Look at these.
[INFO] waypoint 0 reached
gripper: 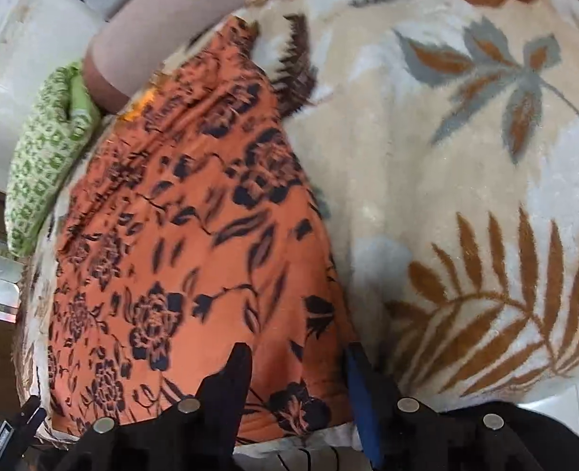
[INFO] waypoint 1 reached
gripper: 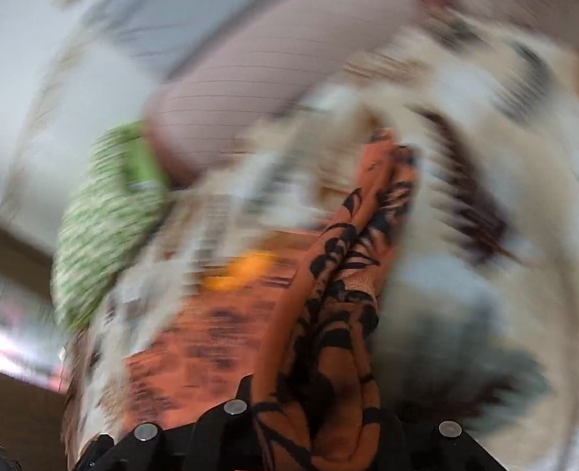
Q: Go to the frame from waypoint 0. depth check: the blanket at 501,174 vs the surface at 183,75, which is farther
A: The surface at 183,75
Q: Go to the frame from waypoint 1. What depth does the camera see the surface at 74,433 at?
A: 43.1 cm
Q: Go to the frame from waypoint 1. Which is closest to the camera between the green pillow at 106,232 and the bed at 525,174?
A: The bed
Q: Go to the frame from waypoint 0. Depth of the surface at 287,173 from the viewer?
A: 17.8 cm
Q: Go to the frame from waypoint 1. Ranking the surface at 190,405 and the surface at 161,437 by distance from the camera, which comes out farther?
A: The surface at 190,405
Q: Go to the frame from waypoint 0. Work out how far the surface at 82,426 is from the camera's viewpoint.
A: 23.1 cm
